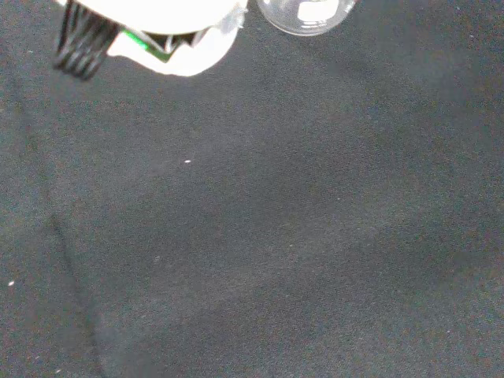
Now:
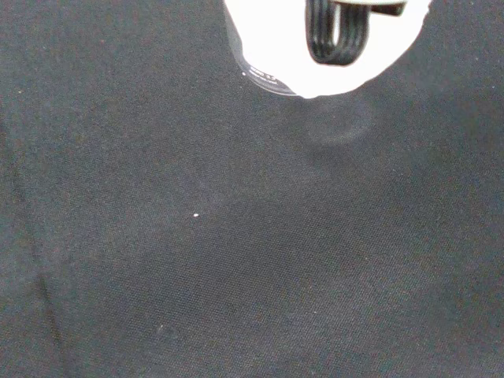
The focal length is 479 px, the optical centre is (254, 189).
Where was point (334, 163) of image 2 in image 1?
[314, 112]
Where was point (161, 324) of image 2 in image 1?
[157, 256]
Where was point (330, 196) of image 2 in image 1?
[309, 143]
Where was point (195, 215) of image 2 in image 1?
[187, 161]
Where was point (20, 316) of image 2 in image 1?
[38, 248]
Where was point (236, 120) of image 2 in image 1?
[224, 74]
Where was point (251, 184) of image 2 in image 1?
[237, 133]
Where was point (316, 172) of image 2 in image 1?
[297, 122]
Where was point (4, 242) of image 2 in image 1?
[21, 185]
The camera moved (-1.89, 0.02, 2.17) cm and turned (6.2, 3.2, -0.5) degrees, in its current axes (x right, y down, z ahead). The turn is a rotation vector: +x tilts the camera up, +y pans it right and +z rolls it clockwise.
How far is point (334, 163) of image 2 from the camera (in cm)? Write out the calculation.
Same point in image 1: (314, 112)
Lens distortion: small
Without the rotation = (314, 112) rotated by (-6.2, -3.2, 0.5) degrees = (287, 165)
Shift in x = 287 - 334 = -47 px
Pixels from centre = 287 - 254 = 33 px
Depth = (focal length * move right - pixels from centre * move ahead) / shift = (479 * (-1.89) - 33 * 2.17) / (-47) = (-905.31 - 71.61) / (-47) = -976.92 / (-47) = 20.8 cm
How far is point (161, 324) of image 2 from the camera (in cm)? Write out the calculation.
Same point in image 1: (157, 256)
Lens distortion: small
Without the rotation = (157, 256) rotated by (-6.2, -3.2, 0.5) degrees = (126, 310)
Shift in x = 126 - 161 = -35 px
Pixels from centre = 126 - 254 = -128 px
Depth = (focal length * move right - pixels from centre * move ahead) / shift = (479 * (-1.89) - (-128) * 2.17) / (-35) = (-905.31 - (-277.76)) / (-35) = -627.55 / (-35) = 17.9 cm
